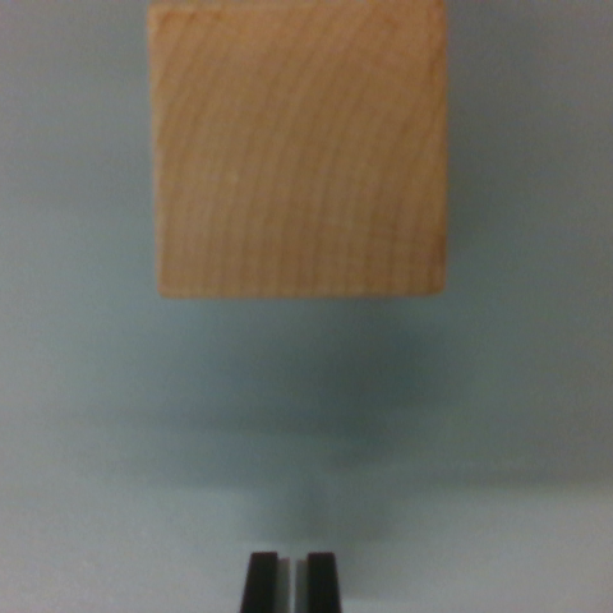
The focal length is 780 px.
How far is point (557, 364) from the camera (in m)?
0.161
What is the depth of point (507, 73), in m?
0.157
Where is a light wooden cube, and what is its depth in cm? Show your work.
Position in the image: (299, 109)
Endpoints: (155, 148), (446, 148)
Apparent size = 446 - 155 = 291 px
Actual size ≈ 4.3 cm
Depth = focal length · actual size / apparent size = 780 · 4.3 / 291 = 11.5 cm
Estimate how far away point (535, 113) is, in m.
0.158
